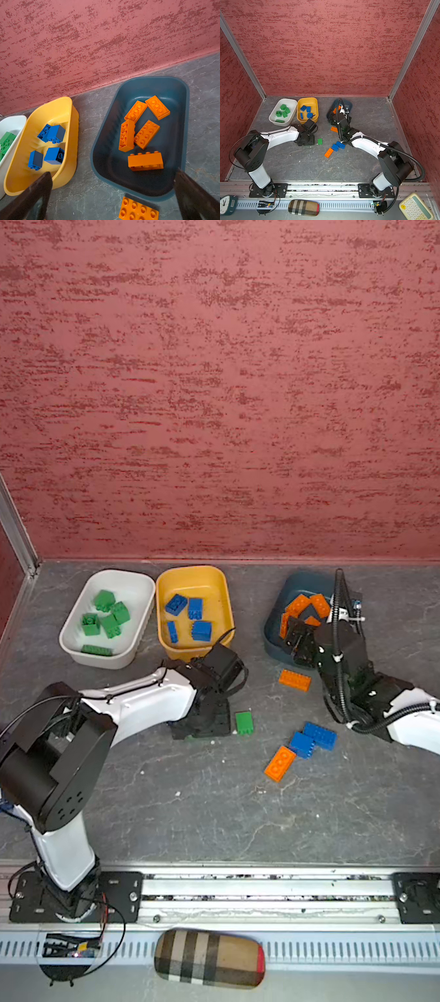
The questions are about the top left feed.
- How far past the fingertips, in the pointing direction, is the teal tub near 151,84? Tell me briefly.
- About 10.1 inches along the axis.
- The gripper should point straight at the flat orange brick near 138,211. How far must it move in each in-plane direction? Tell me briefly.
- It needs 1.9 inches right and 6.2 inches down.
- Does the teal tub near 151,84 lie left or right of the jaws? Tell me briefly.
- The teal tub near 151,84? right.
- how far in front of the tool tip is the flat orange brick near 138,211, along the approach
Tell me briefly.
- About 2.2 inches.
